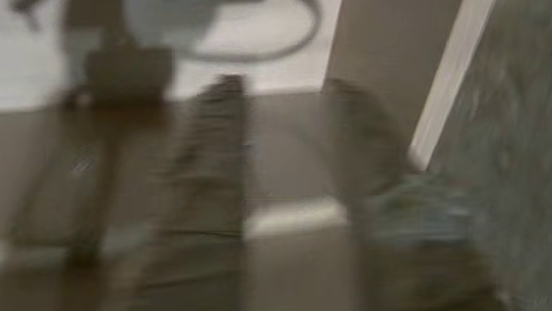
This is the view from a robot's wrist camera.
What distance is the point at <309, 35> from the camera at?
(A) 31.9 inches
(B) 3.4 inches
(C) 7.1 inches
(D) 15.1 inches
D

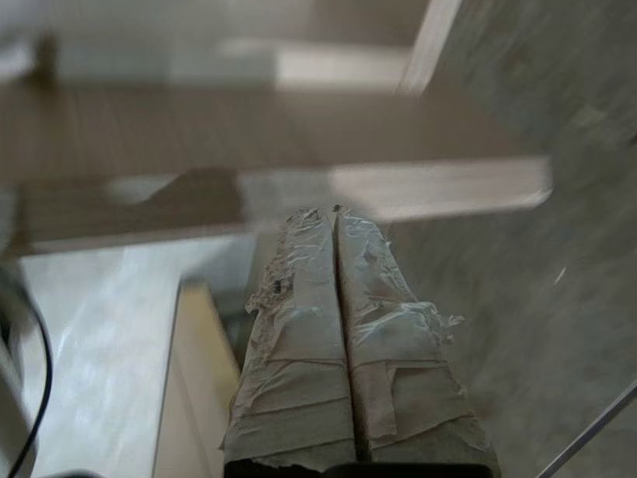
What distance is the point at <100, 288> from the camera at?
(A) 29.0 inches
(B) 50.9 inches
A

